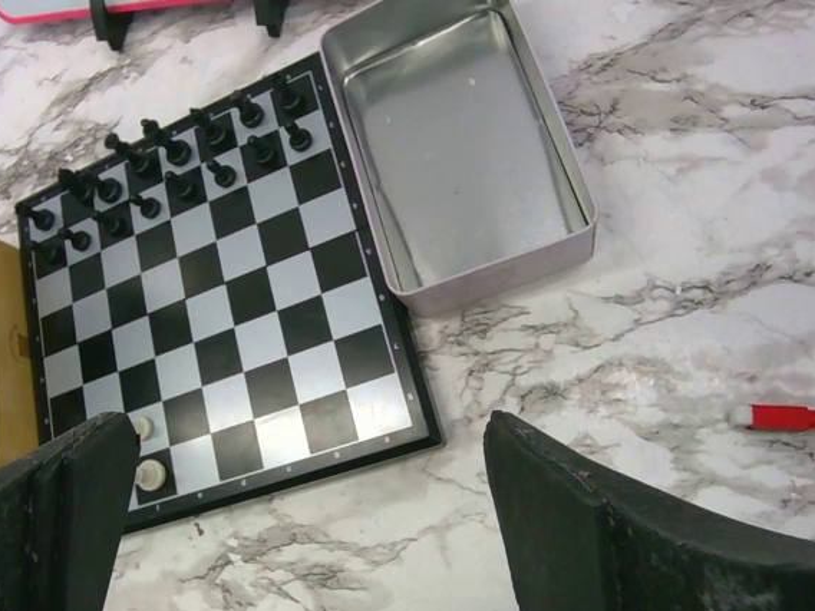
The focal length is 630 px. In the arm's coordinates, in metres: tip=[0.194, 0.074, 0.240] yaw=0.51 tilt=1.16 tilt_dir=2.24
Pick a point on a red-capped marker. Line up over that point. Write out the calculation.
Red-capped marker: pixel (775, 419)
Spot straight below the gripper: (467, 476)
Gap right in the image ≈ 0.151 m
Gap up in the image ≈ 0.021 m
Image right, in the arm's axes = (cos(yaw), sin(yaw)) = (cos(0.51), sin(0.51)) = (0.873, 0.488)
Image up, in the arm's axes = (-sin(yaw), cos(yaw)) = (-0.488, 0.873)
Move = gap right × image right + gap up × image up = 0.151 × (0.873, 0.488) + 0.021 × (-0.488, 0.873) = (0.122, 0.092) m
Target = tip + move = (0.194, 0.074) + (0.122, 0.092) = (0.316, 0.166) m
Distance to move = √(0.122² + 0.092²) = 0.153 m
Lined up before the move (within 0.02 m)? 0.153 ≥ 0.02, so no
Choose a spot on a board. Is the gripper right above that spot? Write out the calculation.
Board: pixel (221, 321)
Spot straight below the gripper: (467, 476)
Gap right in the image ≈ -0.150 m
Gap up in the image ≈ 0.103 m
Image right, in the arm's axes = (cos(yaw), sin(yaw)) = (cos(0.51), sin(0.51)) = (0.873, 0.488)
Image up, in the arm's axes = (-sin(yaw), cos(yaw)) = (-0.488, 0.873)
Move = gap right × image right + gap up × image up = -0.150 × (0.873, 0.488) + 0.103 × (-0.488, 0.873) = (-0.181, 0.017) m
Target = tip + move = (0.194, 0.074) + (-0.181, 0.017) = (0.013, 0.091) m
Distance to move = √((-0.181)² + 0.017²) = 0.182 m
Lined up (within 0.02 m)? 0.182 ≥ 0.02, so no
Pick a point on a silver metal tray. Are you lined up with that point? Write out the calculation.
Silver metal tray: pixel (479, 204)
Spot straight below the gripper: (467, 476)
Gap right in the image ≈ 0.020 m
Gap up in the image ≈ 0.162 m
Image right, in the arm's axes = (cos(yaw), sin(yaw)) = (cos(0.51), sin(0.51)) = (0.873, 0.488)
Image up, in the arm's axes = (-sin(yaw), cos(yaw)) = (-0.488, 0.873)
Move = gap right × image right + gap up × image up = 0.020 × (0.873, 0.488) + 0.162 × (-0.488, 0.873) = (-0.062, 0.151) m
Target = tip + move = (0.194, 0.074) + (-0.062, 0.151) = (0.132, 0.225) m
Distance to move = √((-0.062)² + 0.151²) = 0.163 m
Lined up (within 0.02 m)? 0.163 ≥ 0.02, so no
